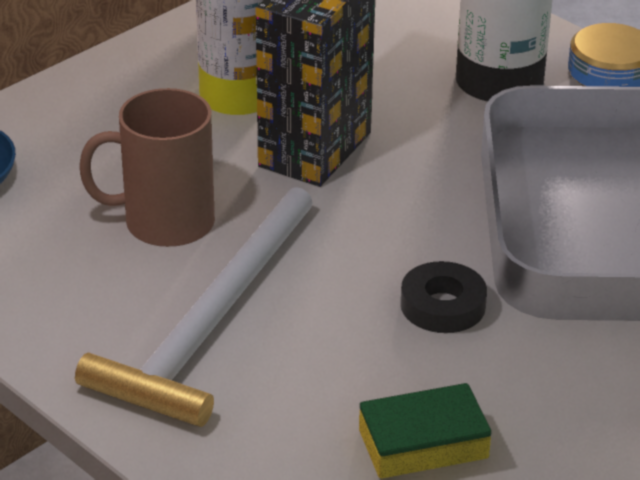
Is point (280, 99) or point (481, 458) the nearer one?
point (481, 458)

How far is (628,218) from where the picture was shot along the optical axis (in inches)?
63.69

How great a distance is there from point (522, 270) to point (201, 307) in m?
0.265

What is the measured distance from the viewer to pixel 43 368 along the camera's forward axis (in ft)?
4.782

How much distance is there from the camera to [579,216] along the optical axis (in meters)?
1.619

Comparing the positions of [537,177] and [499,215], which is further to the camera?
[537,177]

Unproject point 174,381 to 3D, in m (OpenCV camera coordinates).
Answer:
(-0.113, 0.110, 1.412)

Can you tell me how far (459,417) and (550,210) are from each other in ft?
1.036

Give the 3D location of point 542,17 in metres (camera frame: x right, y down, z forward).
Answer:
(0.211, -0.211, 1.725)

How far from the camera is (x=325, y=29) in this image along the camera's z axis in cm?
155.8

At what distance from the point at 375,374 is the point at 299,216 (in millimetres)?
200

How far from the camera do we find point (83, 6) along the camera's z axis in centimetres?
200.7

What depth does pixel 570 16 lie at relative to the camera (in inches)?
123.93

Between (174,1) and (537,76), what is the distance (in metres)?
0.526

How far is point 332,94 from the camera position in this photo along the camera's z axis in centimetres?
161.4

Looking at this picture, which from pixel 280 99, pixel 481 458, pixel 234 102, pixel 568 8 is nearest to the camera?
pixel 481 458

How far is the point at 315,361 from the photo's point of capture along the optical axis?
4.814ft
